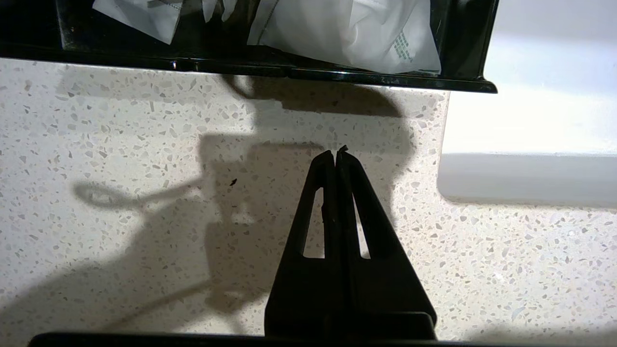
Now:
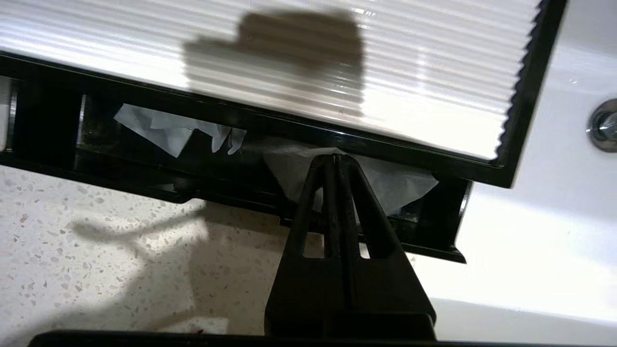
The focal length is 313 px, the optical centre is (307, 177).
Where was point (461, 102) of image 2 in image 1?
out of view
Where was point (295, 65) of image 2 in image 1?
out of view
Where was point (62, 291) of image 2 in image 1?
[88, 159]
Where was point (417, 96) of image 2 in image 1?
out of view
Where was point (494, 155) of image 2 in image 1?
out of view
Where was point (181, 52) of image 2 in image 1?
out of view
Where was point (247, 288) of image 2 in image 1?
[273, 126]
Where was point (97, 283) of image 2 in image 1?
[120, 146]
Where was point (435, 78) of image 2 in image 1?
out of view
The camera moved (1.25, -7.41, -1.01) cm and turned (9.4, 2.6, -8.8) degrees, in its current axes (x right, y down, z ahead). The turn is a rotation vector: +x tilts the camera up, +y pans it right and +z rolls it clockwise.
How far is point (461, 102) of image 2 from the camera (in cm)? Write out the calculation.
Match in image 1: out of view, so can't triangulate
Depth by eye: about 12.5 cm
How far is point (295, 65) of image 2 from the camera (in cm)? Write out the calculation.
Match in image 1: out of view, so can't triangulate
Depth by eye: about 12.1 cm
